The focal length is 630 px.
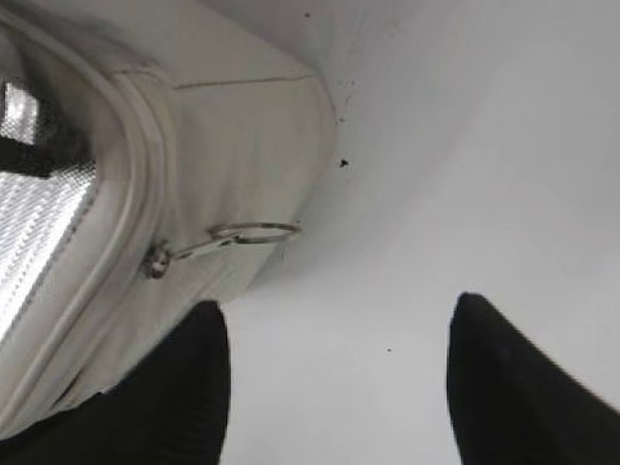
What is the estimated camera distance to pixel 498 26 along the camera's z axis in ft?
0.79

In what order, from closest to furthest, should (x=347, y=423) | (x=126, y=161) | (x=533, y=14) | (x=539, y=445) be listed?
1. (x=539, y=445)
2. (x=126, y=161)
3. (x=533, y=14)
4. (x=347, y=423)

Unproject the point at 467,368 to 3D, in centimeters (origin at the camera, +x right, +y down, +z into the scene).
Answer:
(2.6, 2.3, 10.4)

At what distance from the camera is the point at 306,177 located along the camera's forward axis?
281mm

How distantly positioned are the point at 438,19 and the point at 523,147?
2.41 inches

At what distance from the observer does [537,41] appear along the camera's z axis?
0.775ft

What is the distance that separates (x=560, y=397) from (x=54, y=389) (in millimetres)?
158

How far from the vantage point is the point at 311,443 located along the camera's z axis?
320 millimetres

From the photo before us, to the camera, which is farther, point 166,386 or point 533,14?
point 533,14

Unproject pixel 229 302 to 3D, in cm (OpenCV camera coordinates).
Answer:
(-4.0, 3.5, 32.0)

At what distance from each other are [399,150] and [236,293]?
10.1 cm

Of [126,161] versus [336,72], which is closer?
[126,161]

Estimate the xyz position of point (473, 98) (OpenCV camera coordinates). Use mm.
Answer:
(66, -54, 251)

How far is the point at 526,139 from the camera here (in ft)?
0.81

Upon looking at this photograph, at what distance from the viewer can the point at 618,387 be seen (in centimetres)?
25.4

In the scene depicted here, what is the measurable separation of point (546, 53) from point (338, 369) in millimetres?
169

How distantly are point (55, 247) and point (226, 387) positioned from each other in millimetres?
75

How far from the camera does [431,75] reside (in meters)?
0.26

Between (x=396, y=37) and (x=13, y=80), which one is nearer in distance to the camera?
(x=13, y=80)

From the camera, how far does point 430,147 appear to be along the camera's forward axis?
0.26m

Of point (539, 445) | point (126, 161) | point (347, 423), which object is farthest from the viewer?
point (347, 423)

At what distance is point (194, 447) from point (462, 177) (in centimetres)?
18.8

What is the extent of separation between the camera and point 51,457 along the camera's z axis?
7.4 cm
